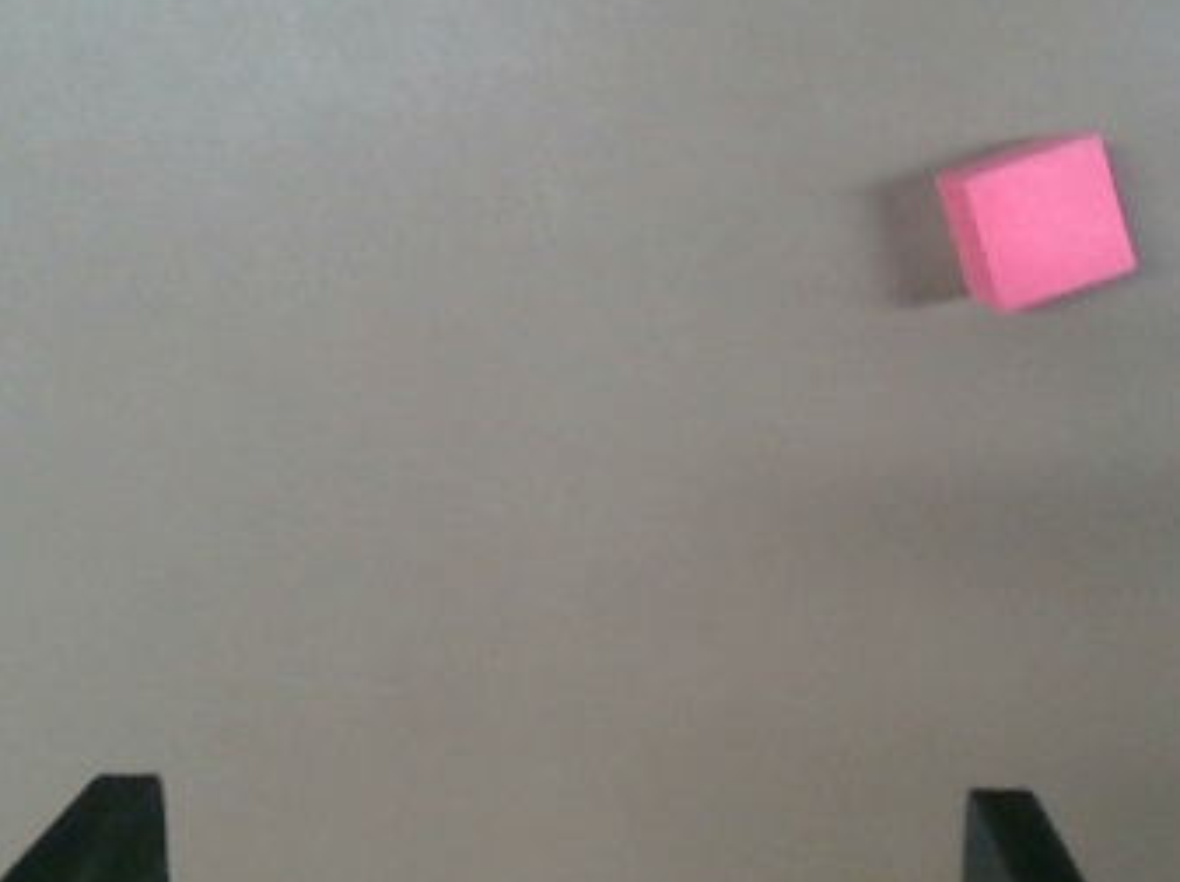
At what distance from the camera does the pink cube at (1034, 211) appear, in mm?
Approximately 565mm
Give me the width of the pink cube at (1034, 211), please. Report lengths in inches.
Approximately 2.6in
